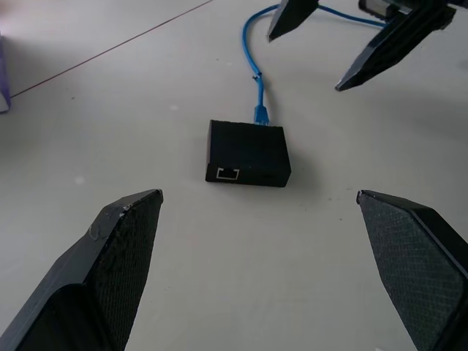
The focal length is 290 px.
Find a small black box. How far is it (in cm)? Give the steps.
Position in the image: (247, 153)
Endpoints: (208, 150), (288, 156)
Size in pixels = √((288 - 208)² + (156 - 150)²) = 80 px
Actual size ≈ 5.9 cm
Distance = focal length · actual size / size in pixels = 290 · 5.9 / 80 = 21.4 cm
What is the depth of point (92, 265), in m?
0.058
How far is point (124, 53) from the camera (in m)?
0.292
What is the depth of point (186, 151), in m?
0.221
